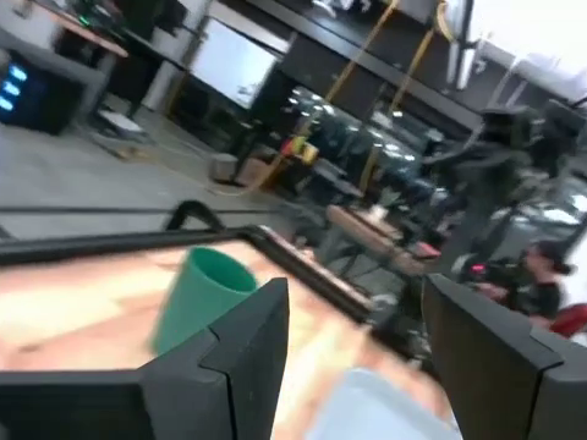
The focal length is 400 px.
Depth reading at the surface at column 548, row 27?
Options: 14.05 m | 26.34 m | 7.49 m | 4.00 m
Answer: 4.00 m
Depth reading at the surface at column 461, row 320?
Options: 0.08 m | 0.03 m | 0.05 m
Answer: 0.08 m
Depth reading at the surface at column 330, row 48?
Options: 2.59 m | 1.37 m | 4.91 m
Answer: 4.91 m
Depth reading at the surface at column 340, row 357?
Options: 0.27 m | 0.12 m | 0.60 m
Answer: 0.60 m
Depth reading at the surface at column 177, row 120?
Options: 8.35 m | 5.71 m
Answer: 5.71 m
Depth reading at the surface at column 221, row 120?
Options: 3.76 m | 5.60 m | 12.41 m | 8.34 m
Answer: 5.60 m
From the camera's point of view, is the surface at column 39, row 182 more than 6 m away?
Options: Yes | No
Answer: No
